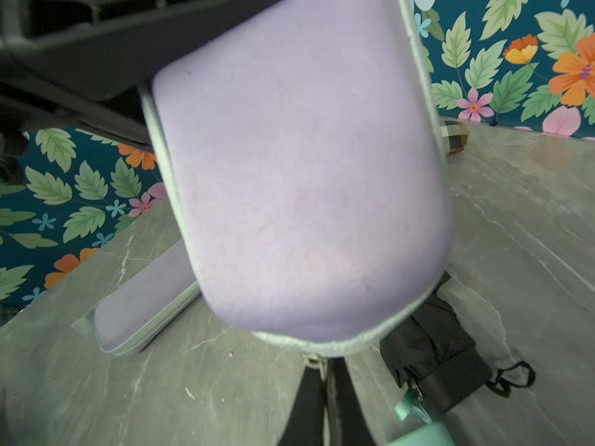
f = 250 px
1. Report the point-to-point distance between the black umbrella at (437, 359) and the surface at (169, 346).
11.9 in
2. For my depth test, please say which of the black umbrella at (437, 359) and the surface at (47, 149) is the farther object.
the surface at (47, 149)
3. Which is closer to the camera if you compare the surface at (498, 402) and the surface at (169, 346)?
the surface at (498, 402)
4. What's the depth of the surface at (340, 155) in this frame?
2.3 in
